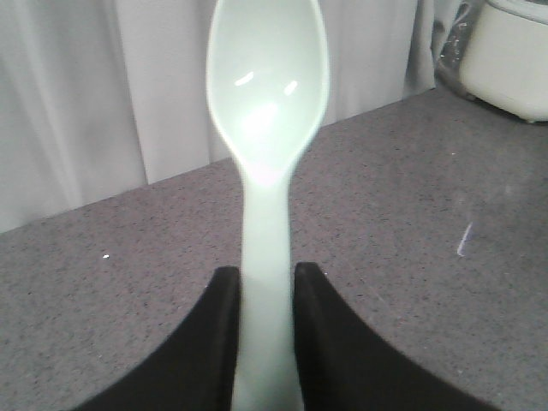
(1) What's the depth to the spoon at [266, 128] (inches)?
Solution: 5.2 inches
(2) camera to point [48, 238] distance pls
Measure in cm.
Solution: 52.5 centimetres
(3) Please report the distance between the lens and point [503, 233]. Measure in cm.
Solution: 52.4 centimetres
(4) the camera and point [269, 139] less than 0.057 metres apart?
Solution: No
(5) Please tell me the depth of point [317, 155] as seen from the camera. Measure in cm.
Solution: 65.0 centimetres
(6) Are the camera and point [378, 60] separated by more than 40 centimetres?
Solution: Yes
